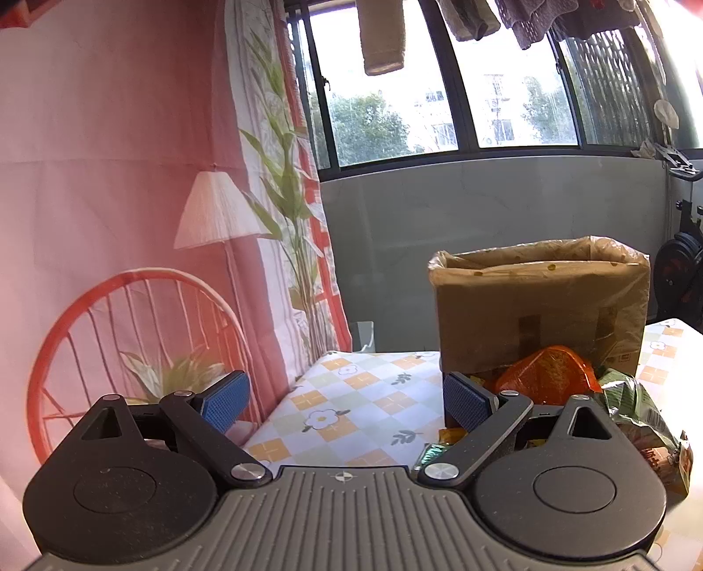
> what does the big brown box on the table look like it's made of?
brown cardboard
> does pixel column 83, row 335 sit further than 56 cm away from the lens
Answer yes or no.
no
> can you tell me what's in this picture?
a black gripper with blue pads faces a table with a checked floral cover, holding a brown box and some shiny packets, with a pink printed curtain on the left and windows behind.
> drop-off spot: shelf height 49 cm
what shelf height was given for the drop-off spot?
the shelf height given is 49 cm.
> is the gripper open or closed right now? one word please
open
